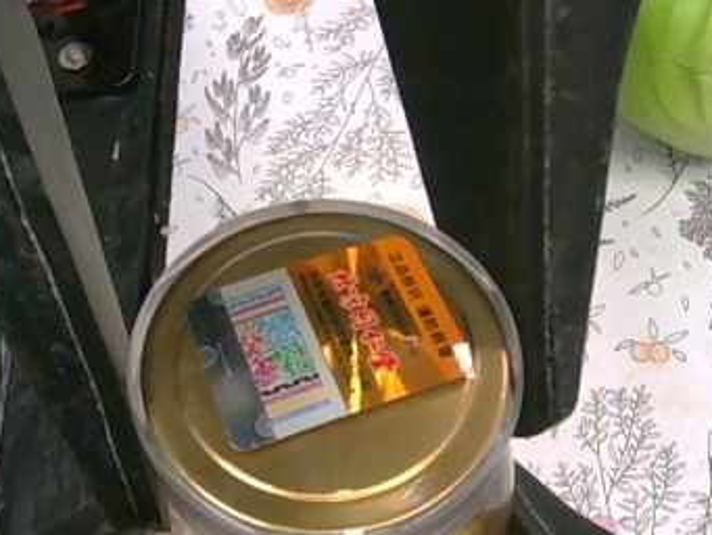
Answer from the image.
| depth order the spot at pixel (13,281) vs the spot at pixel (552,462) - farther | the spot at pixel (552,462) |
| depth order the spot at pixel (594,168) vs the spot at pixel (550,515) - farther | the spot at pixel (550,515) |
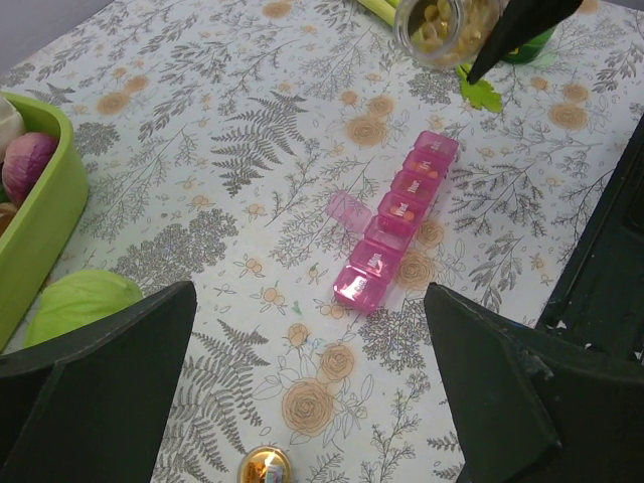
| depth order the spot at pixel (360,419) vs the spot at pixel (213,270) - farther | the spot at pixel (213,270) |
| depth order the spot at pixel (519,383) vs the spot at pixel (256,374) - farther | the spot at pixel (256,374) |
